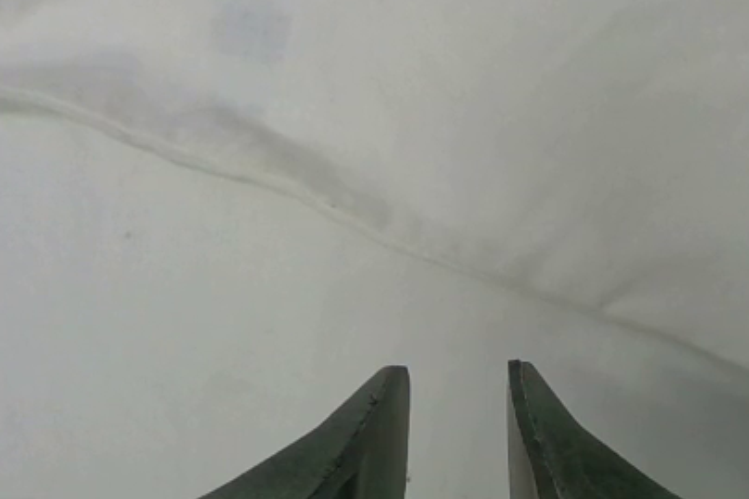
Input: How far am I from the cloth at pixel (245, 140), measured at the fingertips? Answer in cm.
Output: 13 centimeters
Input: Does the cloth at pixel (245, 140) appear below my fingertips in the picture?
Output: no
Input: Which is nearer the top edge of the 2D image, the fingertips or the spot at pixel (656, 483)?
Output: the fingertips
